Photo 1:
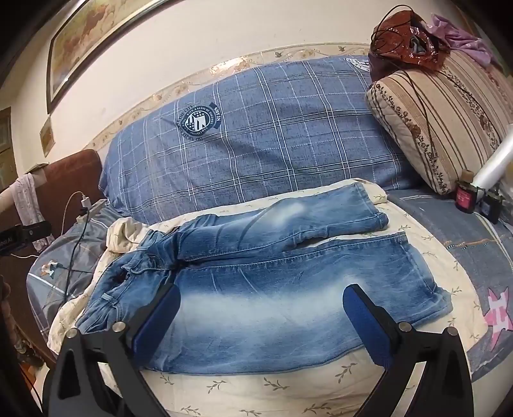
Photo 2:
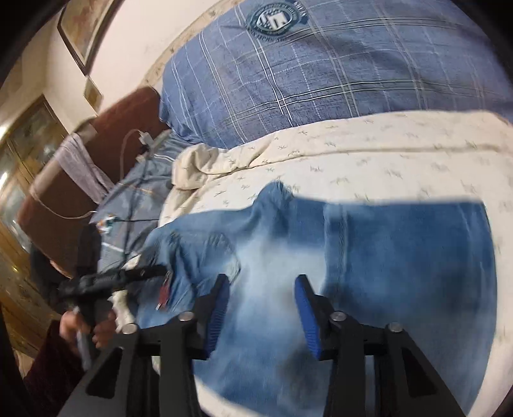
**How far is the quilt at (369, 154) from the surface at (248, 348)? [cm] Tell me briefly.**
roughly 28.3 centimetres

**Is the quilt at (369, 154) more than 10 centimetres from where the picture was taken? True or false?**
True.

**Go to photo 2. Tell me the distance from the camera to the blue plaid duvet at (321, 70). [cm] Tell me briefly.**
Its depth is about 29.5 centimetres.

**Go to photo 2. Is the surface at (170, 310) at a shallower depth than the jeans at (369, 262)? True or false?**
False.

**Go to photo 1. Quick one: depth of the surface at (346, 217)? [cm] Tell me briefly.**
Estimated at 32.3 centimetres.

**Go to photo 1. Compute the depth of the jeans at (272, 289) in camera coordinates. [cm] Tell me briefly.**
The camera is 25.1 centimetres from the jeans at (272, 289).

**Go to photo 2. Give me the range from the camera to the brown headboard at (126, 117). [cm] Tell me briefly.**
It's 70.4 centimetres away.

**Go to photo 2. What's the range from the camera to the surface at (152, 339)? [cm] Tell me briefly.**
The surface at (152, 339) sits about 6.4 centimetres away.

